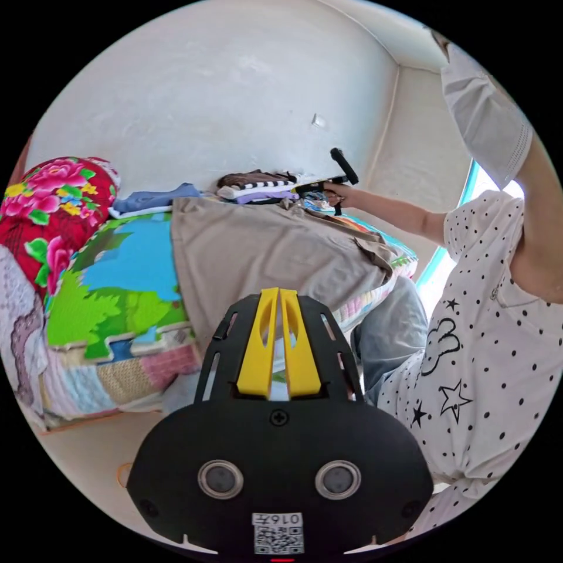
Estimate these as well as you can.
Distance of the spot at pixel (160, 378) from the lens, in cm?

Depth: 18.0 cm.

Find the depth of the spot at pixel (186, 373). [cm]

It's about 20.4 cm away.

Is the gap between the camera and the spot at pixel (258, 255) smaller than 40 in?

Yes.

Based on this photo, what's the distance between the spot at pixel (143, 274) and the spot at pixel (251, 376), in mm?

About 331 mm apart.

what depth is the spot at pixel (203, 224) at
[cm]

Depth: 49.7 cm.

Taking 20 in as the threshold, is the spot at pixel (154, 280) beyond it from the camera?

No.

